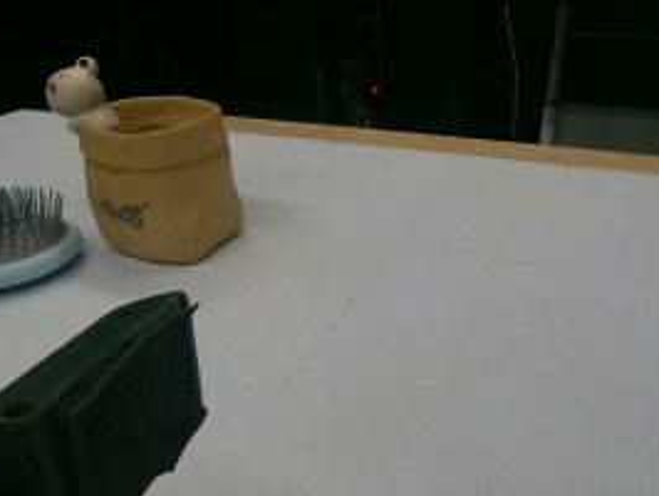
Planning a pinch grasp on the tan bag-shaped pot located at (159, 182): how wide is it?
=> 7.9 centimetres.
In this picture, how far from the camera is the tan bag-shaped pot located at (159, 182)?
=> 27.9 centimetres.
